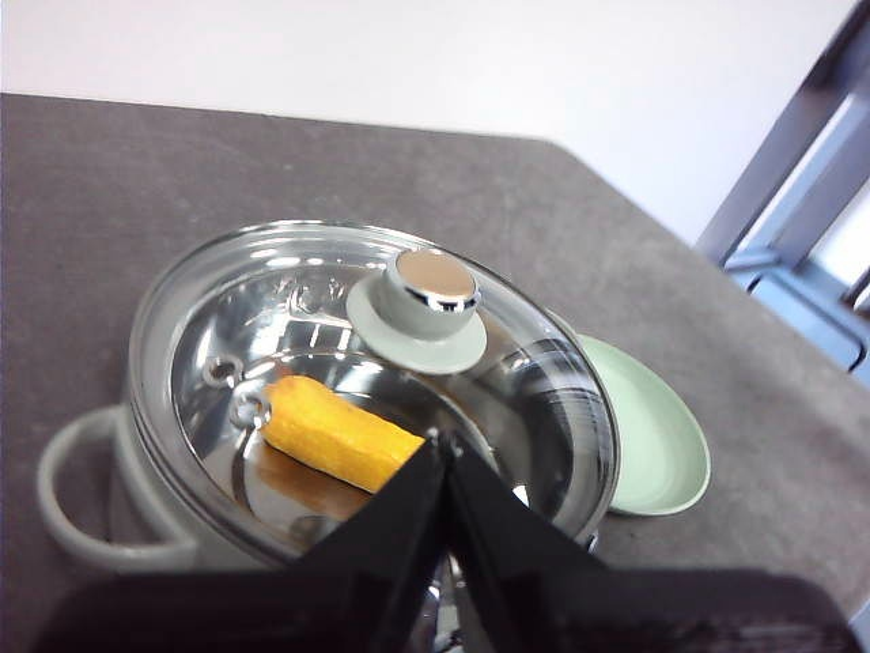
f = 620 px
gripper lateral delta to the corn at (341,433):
Left by 5.2cm.
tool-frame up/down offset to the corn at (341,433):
Down by 8.7cm.
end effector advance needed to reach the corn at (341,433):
15.7cm.
